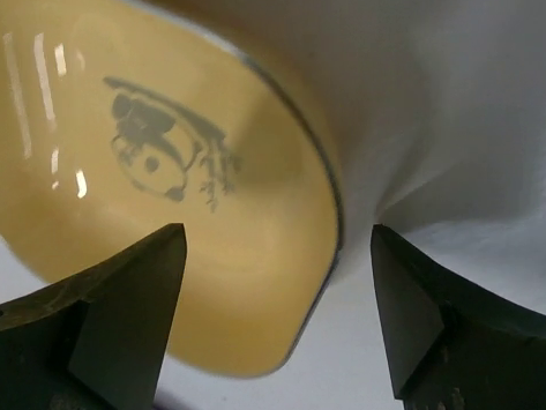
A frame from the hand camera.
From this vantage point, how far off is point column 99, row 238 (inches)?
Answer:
8.3 in
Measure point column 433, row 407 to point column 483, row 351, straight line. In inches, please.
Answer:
1.1 in
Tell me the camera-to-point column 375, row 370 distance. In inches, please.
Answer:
7.8 in
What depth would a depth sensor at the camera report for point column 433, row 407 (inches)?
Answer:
3.3 in
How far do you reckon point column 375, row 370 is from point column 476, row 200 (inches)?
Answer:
4.0 in
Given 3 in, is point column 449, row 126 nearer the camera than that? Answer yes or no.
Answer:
no
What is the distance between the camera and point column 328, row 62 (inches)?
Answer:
4.9 in
